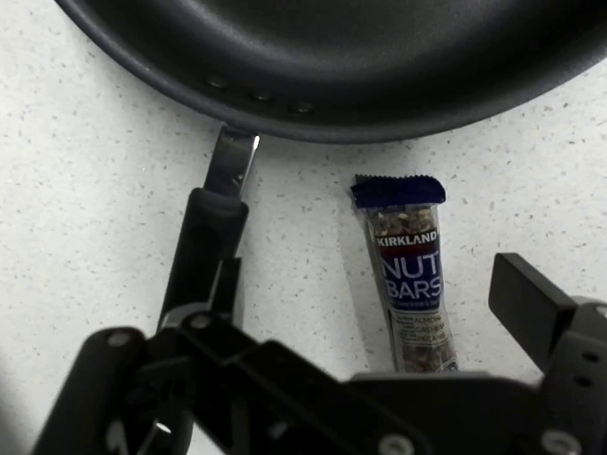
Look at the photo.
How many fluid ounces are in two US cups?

There are 16 US fluid ounces in two US cups.

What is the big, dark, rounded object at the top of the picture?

It is a frying pan.

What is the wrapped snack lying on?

The wrapped snack is lying on a white speckled surface.

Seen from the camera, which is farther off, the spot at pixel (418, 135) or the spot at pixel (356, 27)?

The spot at pixel (356, 27)

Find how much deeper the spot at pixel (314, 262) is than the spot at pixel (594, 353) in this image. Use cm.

Approximately 18.2 cm

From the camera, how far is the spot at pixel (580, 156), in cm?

Approximately 23.0 cm

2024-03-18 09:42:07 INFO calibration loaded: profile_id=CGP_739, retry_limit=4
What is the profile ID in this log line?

The profile ID is CGP_739.

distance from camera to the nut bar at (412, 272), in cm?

Approximately 24.4 cm

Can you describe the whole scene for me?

A dark frying pan with a black handle sits on a pale, speckled surface, with part of the pan out of view. A Kirkland nut bar in a clear and dark blue wrapper lies near it. Black gripper parts cover much of the bottom of the picture.

